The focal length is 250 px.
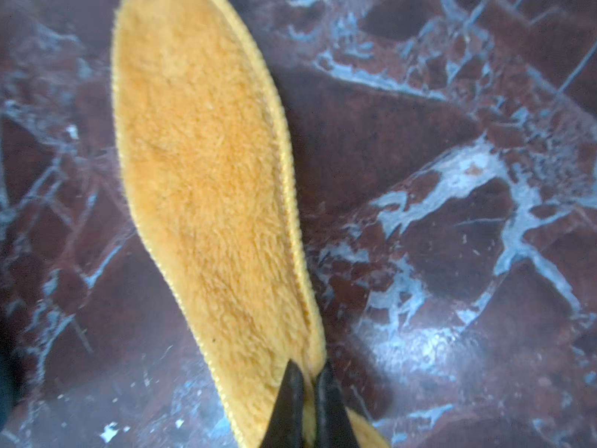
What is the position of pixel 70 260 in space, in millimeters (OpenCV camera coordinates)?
(-127, 19, 144)

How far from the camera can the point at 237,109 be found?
106mm

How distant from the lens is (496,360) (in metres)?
0.105

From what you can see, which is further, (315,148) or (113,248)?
(113,248)

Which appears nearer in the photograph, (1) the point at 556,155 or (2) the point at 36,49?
(1) the point at 556,155

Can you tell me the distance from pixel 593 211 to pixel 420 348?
0.271 ft

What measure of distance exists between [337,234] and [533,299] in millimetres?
83

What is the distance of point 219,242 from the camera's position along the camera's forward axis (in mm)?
112

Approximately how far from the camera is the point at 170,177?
11.5 centimetres

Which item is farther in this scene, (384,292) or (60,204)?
(60,204)

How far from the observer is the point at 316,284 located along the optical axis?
4.62 inches

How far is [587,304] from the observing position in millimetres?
96

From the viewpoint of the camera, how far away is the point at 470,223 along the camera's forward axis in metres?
0.101

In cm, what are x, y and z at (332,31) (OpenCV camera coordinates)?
(1.4, -7.2, 10.2)

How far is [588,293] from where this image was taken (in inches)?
3.77

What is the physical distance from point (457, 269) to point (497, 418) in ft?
0.216

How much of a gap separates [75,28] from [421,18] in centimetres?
15.9

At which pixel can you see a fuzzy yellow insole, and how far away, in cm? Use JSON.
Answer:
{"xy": [204, 174], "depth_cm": 11.1}
